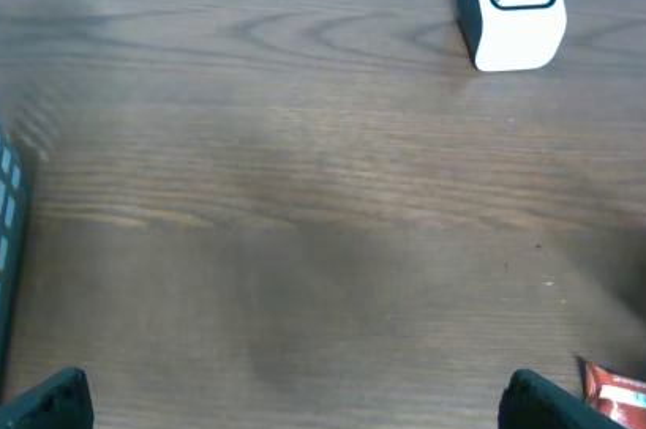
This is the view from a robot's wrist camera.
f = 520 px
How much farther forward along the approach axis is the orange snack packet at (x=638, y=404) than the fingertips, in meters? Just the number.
0.203
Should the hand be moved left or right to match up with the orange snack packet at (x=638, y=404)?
right
